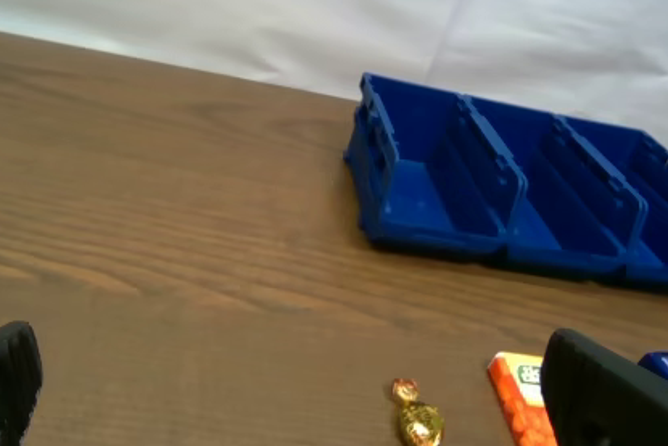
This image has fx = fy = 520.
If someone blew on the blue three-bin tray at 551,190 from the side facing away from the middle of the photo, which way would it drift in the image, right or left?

left

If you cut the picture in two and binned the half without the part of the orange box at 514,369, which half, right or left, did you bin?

left

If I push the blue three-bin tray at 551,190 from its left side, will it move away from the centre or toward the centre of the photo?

away from the centre

